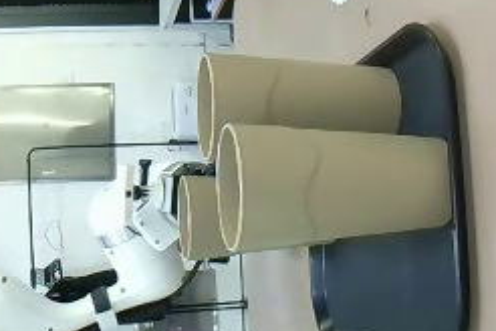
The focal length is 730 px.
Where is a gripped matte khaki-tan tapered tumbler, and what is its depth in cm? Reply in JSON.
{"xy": [295, 188], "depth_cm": 45.7}
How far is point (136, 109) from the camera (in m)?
4.345
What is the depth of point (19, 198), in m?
4.156
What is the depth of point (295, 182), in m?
0.456
